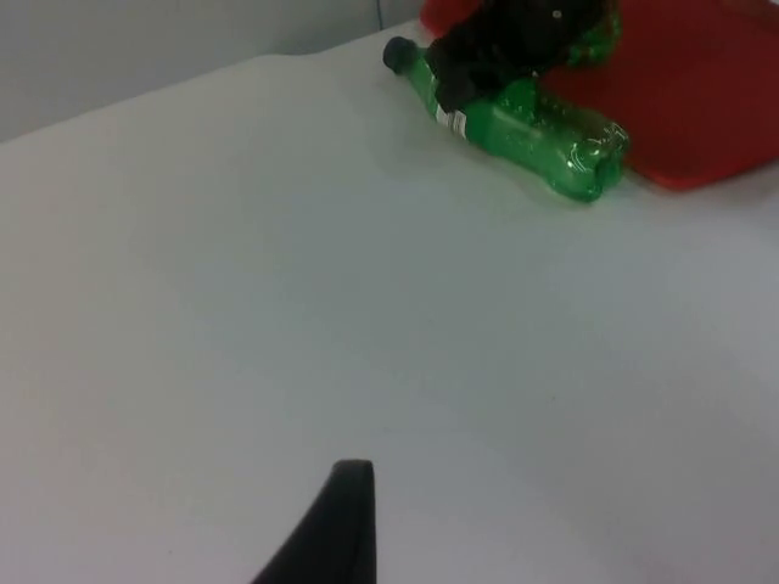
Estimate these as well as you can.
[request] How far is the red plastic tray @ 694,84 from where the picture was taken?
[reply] 0.647 m
